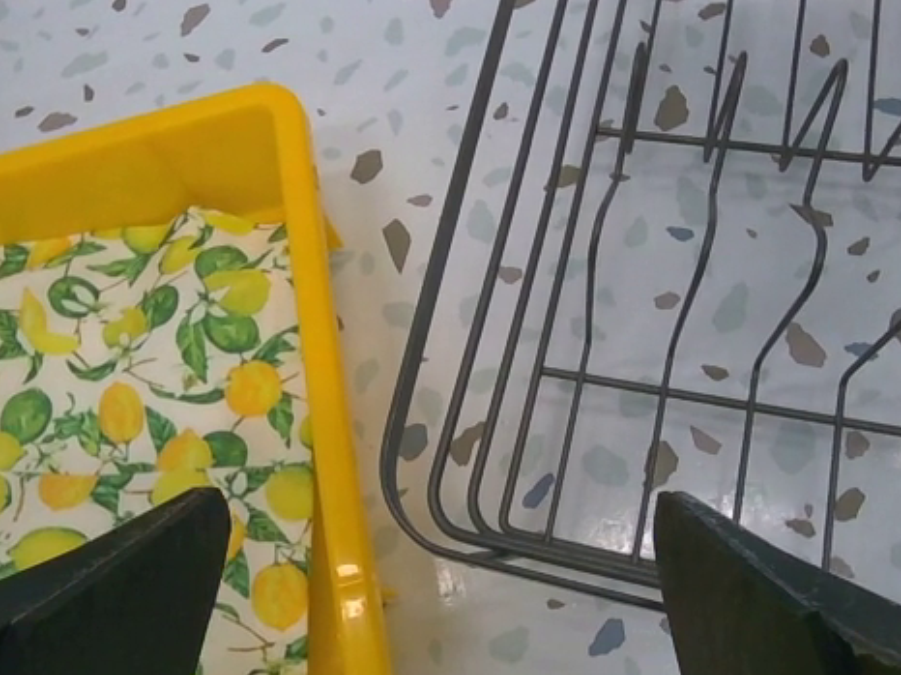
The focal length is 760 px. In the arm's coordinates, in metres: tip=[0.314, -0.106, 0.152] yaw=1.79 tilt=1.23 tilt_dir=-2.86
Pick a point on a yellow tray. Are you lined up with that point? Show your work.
Yellow tray: at (229, 151)
Spot straight below the gripper: (512, 593)
Offset right in the image: about -0.108 m
Offset up in the image: about 0.171 m
Image right, in the arm's axes = (cos(yaw), sin(yaw)) = (cos(1.79), sin(1.79)) = (-0.217, 0.976)
Image up, in the arm's axes = (-sin(yaw), cos(yaw)) = (-0.976, -0.217)
Move = offset right * image right + offset up * image up = -0.108 * (-0.217, 0.976) + 0.171 * (-0.976, -0.217) = (-0.143, -0.143) m
Goal = tip + move = (0.314, -0.106) + (-0.143, -0.143) = (0.171, -0.249) m
Length of the move = sqrt((-0.143)^2 + (-0.143)^2) = 0.202 m
Lined up (within 0.02 m)? 0.202 >= 0.02, so no
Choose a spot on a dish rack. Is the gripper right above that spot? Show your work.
Dish rack: at (758, 238)
Spot straight below the gripper: (512, 593)
Offset right in the image: about 0.105 m
Offset up in the image: about 0.140 m
Image right, in the arm's axes = (cos(yaw), sin(yaw)) = (cos(1.79), sin(1.79)) = (-0.217, 0.976)
Image up, in the arm's axes = (-sin(yaw), cos(yaw)) = (-0.976, -0.217)
Move = offset right * image right + offset up * image up = 0.105 * (-0.217, 0.976) + 0.140 * (-0.976, -0.217) = (-0.159, 0.072) m
Goal = tip + move = (0.314, -0.106) + (-0.159, 0.072) = (0.155, -0.034) m
Length of the move = sqrt((-0.159)^2 + 0.072^2) = 0.175 m
Lined up (within 0.02 m)? 0.175 >= 0.02, so no
